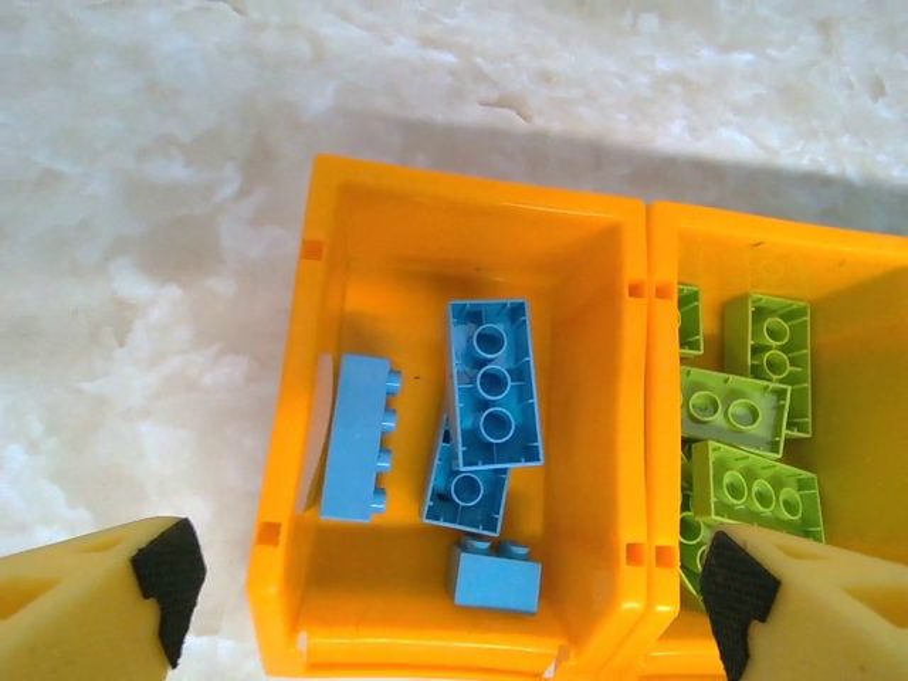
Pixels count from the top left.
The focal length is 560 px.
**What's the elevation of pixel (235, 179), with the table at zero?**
It's 0.0 inches up.

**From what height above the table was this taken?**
The camera is at 10.0 inches.

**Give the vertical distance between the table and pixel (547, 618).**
It's 1.4 inches up.

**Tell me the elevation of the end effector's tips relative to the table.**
The tips are 6.2 inches up.

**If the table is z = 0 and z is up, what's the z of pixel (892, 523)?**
Its height is 2.2 inches.

